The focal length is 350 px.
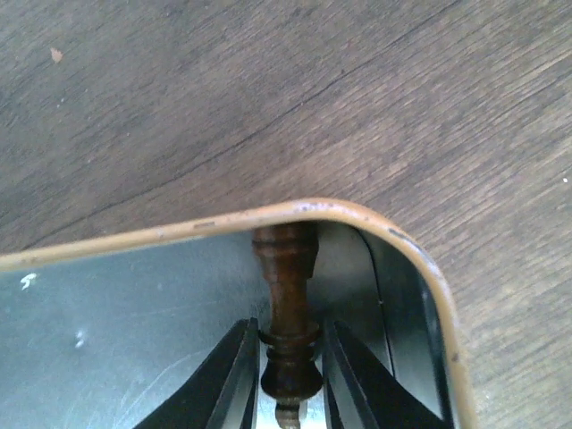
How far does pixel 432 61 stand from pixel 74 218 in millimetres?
121

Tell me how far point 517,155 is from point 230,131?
8.8 cm

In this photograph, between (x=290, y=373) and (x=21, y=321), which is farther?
(x=21, y=321)

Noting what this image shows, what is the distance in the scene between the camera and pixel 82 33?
10.9 centimetres

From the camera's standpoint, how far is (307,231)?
9.9 cm

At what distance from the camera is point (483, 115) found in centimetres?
10.5

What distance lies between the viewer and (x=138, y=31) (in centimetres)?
10.9

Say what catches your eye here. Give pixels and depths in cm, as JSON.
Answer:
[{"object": "tin", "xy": [179, 226], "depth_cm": 10.7}]

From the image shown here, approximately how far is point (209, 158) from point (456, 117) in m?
0.076

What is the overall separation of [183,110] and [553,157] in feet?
0.372

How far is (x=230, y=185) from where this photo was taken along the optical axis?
0.107 m

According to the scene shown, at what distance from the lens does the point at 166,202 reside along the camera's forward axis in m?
0.108

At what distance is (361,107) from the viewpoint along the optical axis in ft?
0.348

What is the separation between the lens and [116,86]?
109mm

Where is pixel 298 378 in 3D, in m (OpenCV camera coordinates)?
(0.004, 0.042, 0.088)

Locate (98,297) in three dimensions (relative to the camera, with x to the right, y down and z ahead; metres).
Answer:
(-0.058, 0.026, 0.108)
